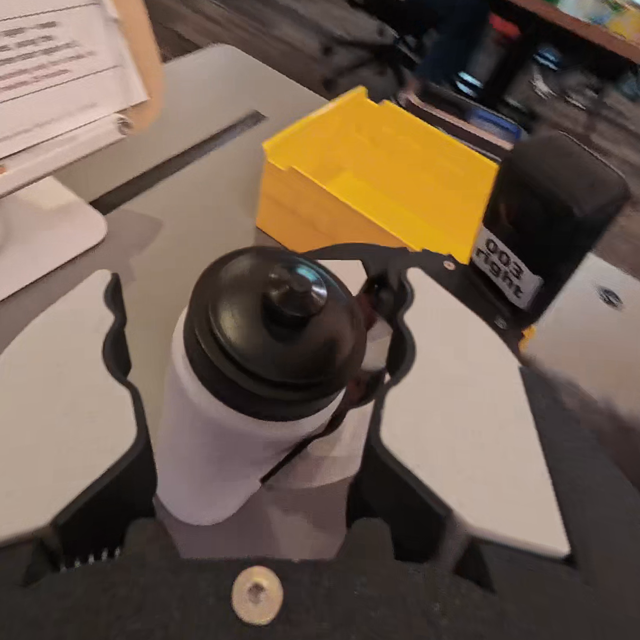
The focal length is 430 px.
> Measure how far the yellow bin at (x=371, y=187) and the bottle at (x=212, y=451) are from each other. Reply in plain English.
The segment joining the yellow bin at (x=371, y=187) and the bottle at (x=212, y=451) has a length of 480 mm.
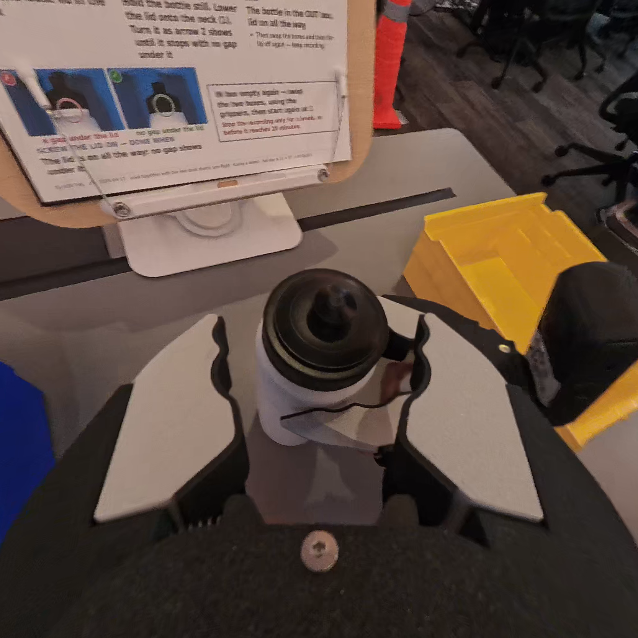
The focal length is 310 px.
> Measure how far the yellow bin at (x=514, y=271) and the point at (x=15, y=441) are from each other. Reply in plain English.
The segment joining the yellow bin at (x=514, y=271) and the point at (x=15, y=441) has a length of 616 mm.
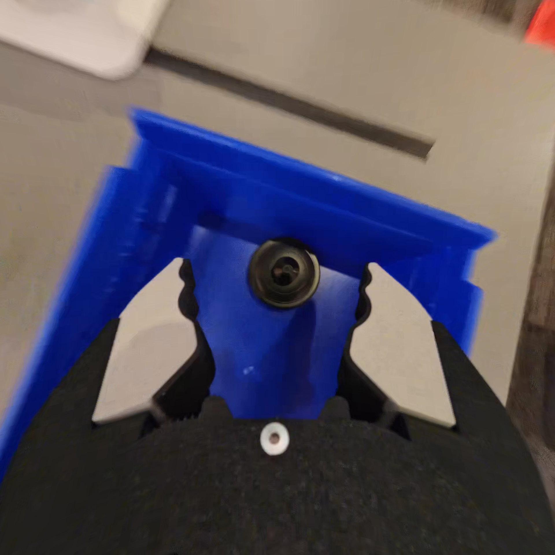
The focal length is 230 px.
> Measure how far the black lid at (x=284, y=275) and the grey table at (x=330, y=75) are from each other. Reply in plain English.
The segment joining the black lid at (x=284, y=275) and the grey table at (x=330, y=75) has a length of 223 mm.
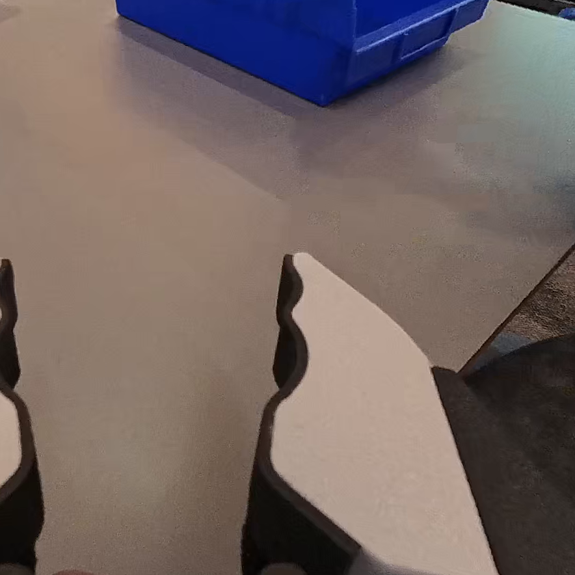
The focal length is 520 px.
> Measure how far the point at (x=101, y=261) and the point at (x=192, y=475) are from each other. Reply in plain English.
The segment joining the point at (x=101, y=261) and the point at (x=192, y=475) has a length of 132 mm.
